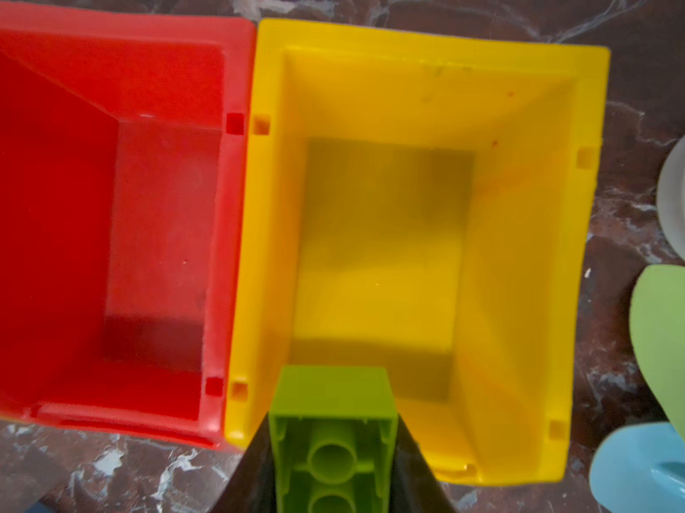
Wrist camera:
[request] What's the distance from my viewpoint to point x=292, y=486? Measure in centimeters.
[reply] 7.2 centimeters
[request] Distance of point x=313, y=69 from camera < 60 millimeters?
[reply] No
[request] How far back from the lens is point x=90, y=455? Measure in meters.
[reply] 0.185 meters
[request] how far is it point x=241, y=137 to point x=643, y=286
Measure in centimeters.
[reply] 23.1 centimeters
